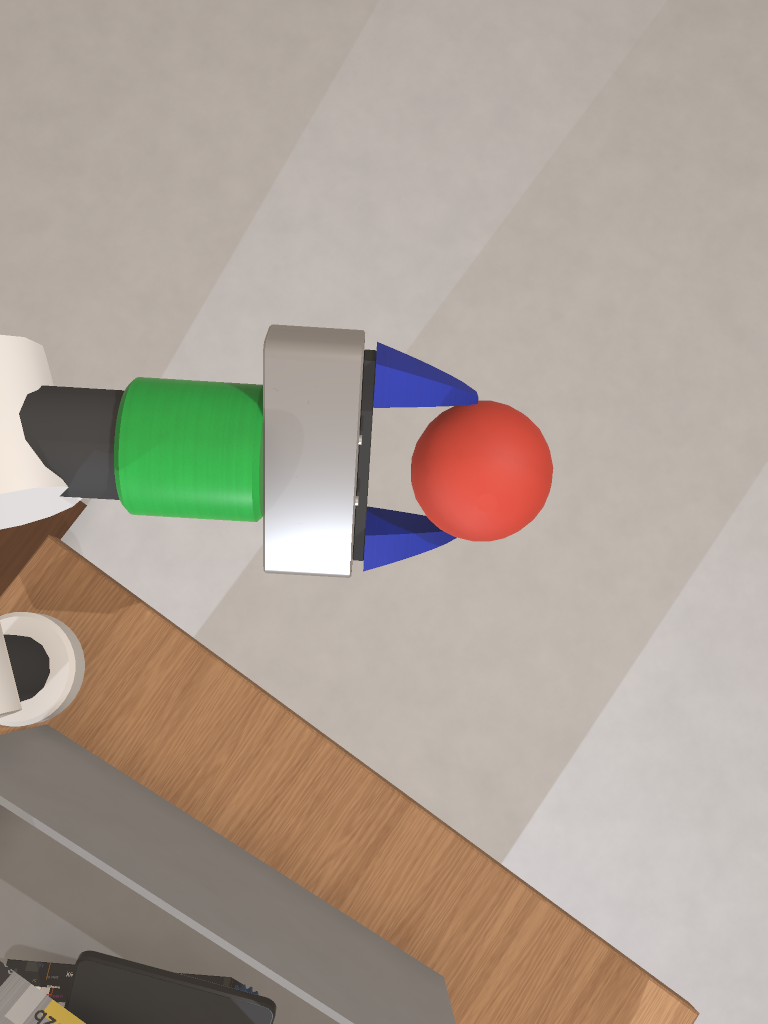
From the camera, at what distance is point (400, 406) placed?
0.441 meters

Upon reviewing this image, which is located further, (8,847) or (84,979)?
(8,847)

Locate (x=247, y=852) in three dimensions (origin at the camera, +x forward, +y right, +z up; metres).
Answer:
(0.787, -0.116, -0.289)

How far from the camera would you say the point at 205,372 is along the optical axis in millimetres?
1579

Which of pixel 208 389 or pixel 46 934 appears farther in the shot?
pixel 46 934

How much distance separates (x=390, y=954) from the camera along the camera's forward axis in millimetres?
748

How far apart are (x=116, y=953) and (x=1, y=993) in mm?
147

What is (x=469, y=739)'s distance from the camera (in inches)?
58.94

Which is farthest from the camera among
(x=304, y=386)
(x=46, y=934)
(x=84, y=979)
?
(x=46, y=934)

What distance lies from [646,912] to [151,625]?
1044 mm

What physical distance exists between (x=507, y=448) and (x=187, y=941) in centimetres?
56.2

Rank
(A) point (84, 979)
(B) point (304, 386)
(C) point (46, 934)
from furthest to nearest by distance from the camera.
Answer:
(C) point (46, 934), (A) point (84, 979), (B) point (304, 386)

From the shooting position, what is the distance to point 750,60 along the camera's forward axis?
1694 millimetres

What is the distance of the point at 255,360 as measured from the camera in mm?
1584

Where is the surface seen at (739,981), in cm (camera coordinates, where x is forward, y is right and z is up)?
(145.1, 55.8, -73.6)

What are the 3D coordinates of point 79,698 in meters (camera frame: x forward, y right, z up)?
(0.804, -0.265, -0.162)

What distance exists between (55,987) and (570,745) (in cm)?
97.6

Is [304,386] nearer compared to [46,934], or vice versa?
[304,386]

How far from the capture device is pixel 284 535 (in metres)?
0.473

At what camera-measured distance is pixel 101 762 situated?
78.6cm

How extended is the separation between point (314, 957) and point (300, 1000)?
6.60 inches

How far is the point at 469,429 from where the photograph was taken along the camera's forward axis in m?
0.438

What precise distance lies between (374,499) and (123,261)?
60.3 centimetres
